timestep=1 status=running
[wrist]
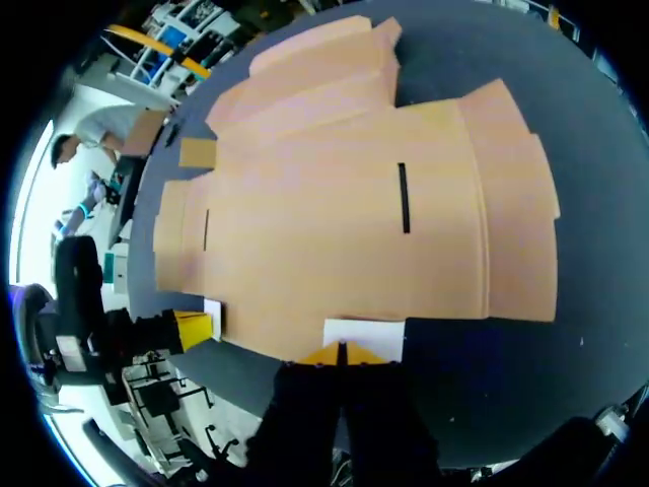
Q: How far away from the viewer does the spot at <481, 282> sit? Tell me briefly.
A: 0.093 meters.
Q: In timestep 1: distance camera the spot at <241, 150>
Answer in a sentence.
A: The spot at <241, 150> sits about 0.180 meters away.
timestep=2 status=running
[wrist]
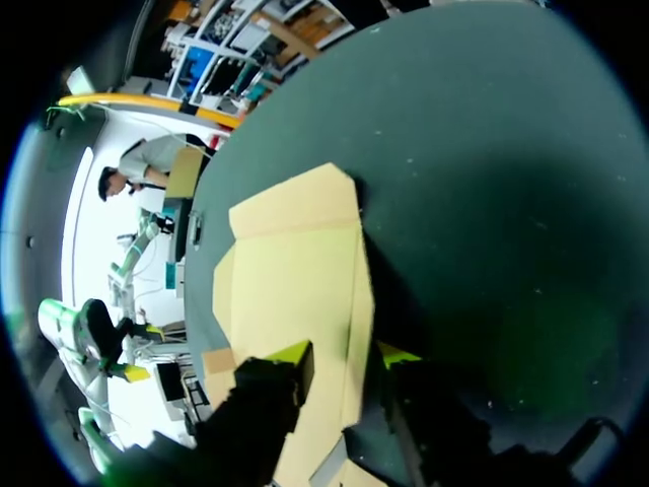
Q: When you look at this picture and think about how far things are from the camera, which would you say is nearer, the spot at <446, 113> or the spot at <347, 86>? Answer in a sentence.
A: The nearer one is the spot at <446, 113>.
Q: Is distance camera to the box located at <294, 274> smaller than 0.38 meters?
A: Yep
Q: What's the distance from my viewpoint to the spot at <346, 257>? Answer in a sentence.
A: Its depth is about 0.127 meters.
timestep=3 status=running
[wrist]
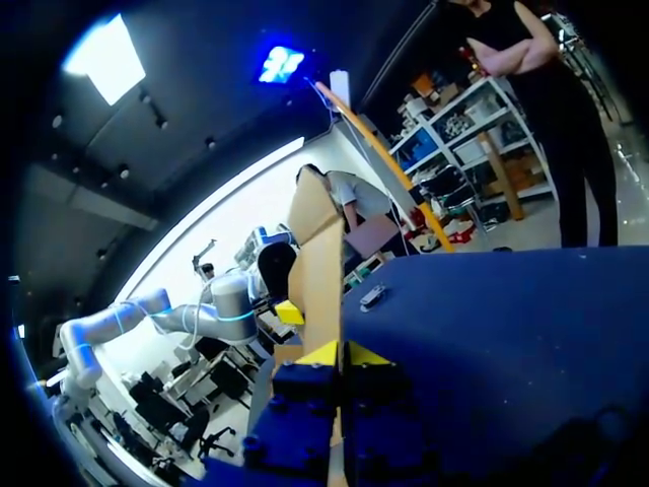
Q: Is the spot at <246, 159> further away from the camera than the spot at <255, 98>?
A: Yep
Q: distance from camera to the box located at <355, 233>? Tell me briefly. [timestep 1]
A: Roughly 0.124 meters.
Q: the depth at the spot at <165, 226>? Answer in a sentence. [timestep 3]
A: Its depth is about 2.582 meters.
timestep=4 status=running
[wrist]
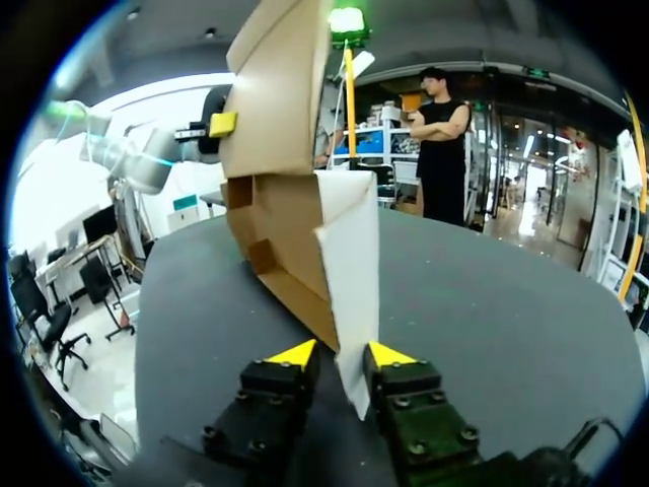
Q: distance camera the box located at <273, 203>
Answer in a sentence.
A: I'd say 0.229 meters.
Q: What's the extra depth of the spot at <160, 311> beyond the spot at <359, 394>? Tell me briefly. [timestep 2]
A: 1.989 meters farther.
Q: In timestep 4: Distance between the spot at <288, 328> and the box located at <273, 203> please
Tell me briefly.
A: Just about 0.138 meters.
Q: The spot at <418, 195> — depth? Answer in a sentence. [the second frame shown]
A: Its depth is about 0.101 meters.
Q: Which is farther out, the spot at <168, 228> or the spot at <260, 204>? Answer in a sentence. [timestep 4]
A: I'd go with the spot at <168, 228>.
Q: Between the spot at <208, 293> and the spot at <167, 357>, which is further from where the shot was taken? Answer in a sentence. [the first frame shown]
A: The spot at <167, 357> is the farther one.
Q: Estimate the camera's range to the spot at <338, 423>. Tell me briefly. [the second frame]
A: Estimated at 0.117 meters.
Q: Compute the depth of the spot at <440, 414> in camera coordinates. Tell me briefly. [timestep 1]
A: Somewhere near 0.092 meters.
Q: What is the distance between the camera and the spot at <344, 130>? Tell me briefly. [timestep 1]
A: About 0.135 meters from the camera.
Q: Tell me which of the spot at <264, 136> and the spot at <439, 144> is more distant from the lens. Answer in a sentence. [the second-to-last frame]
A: My answer is the spot at <264, 136>.
